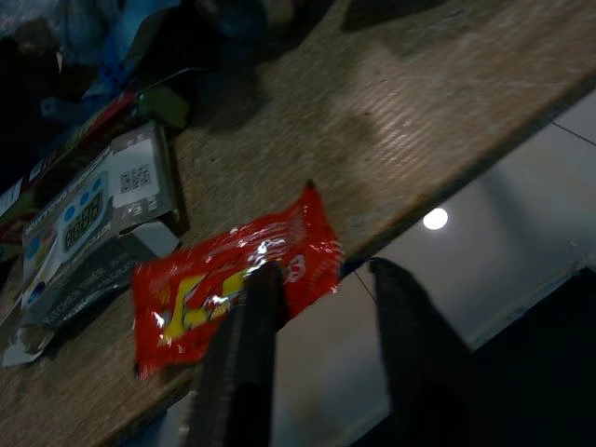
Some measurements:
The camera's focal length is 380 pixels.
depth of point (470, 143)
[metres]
0.116 metres.
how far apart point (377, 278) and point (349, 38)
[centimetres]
That's roughly 11.3 centimetres.
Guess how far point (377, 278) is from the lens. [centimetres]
Point (377, 278) sits about 10.4 centimetres away.
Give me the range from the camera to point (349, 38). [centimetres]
16.7 centimetres from the camera.
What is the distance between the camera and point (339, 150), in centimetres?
Roughly 14.1 centimetres from the viewpoint.
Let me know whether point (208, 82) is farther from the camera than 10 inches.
No
